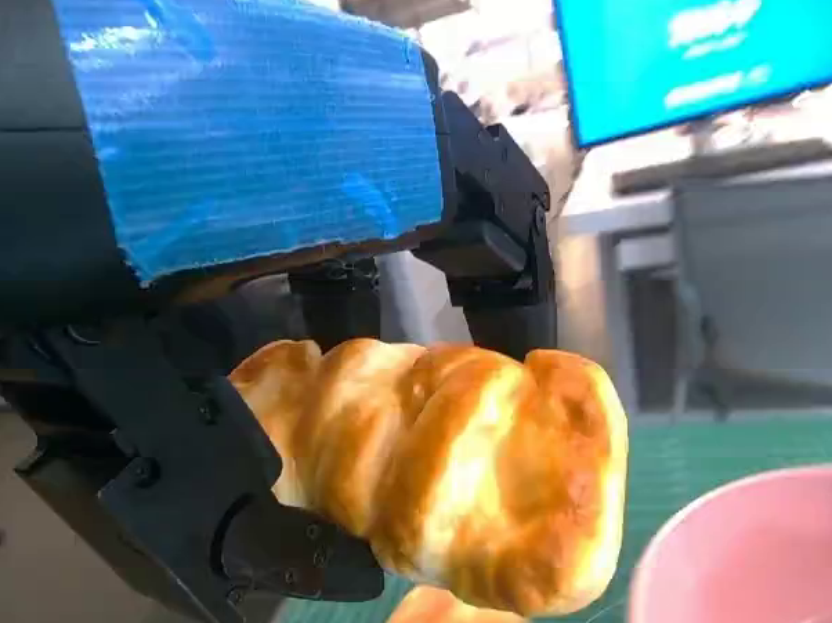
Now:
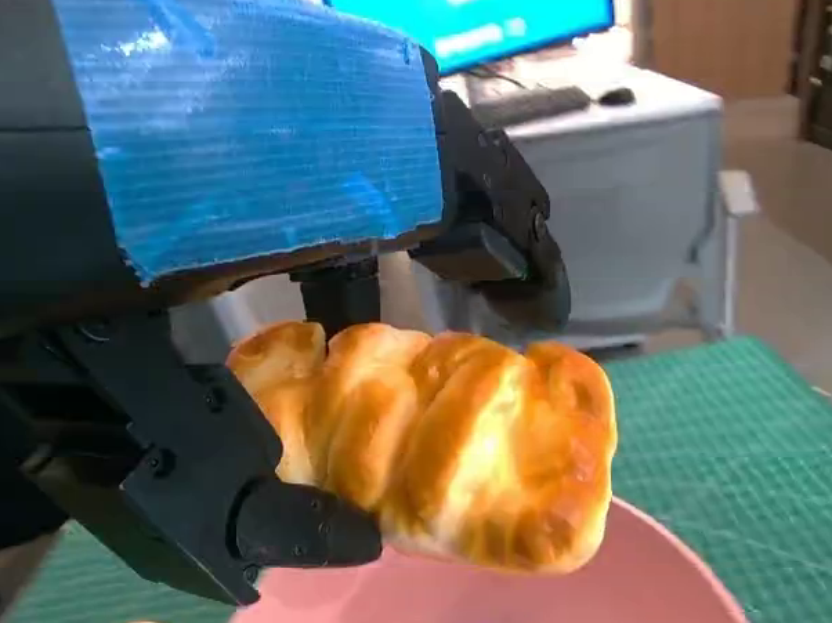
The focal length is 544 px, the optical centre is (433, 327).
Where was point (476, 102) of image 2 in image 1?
[700, 153]
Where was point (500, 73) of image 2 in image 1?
[726, 126]
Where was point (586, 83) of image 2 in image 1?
[831, 134]
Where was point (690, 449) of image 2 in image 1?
out of view
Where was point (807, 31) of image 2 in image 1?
out of view
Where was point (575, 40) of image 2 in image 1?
[826, 88]
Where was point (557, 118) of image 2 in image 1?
[802, 167]
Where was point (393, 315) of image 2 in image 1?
hidden
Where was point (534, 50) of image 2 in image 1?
[775, 99]
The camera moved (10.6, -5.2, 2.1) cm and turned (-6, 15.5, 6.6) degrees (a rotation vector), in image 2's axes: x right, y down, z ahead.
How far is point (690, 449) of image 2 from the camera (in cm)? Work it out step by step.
In image 1: out of view, so can't triangulate
Depth ≈ 37.3 cm
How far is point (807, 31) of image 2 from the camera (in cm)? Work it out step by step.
In image 1: out of view, so can't triangulate
Depth ≈ 273.1 cm
